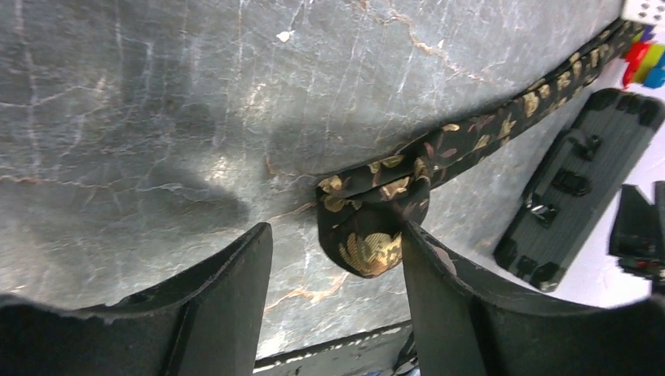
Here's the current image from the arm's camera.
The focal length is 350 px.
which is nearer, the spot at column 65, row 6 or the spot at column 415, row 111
the spot at column 65, row 6
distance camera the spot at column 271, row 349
0.219 meters
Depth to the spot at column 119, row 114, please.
0.099 meters
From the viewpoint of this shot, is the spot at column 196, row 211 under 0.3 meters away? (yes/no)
yes
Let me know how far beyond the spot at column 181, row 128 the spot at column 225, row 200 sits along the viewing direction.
0.026 meters
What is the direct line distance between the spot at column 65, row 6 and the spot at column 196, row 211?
0.073 meters
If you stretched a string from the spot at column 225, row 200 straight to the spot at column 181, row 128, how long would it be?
0.036 meters
